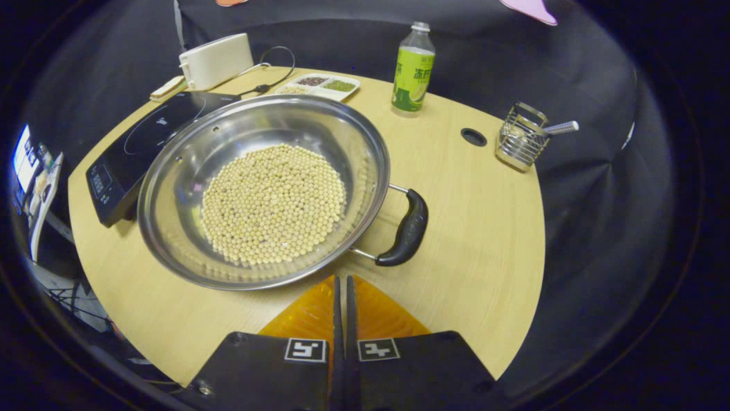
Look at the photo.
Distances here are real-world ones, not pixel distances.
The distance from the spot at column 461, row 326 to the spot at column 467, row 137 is 35.0 centimeters.
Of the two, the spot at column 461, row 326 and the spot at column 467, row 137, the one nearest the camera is the spot at column 461, row 326.
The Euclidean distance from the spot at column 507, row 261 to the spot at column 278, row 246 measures 26.2 centimeters.
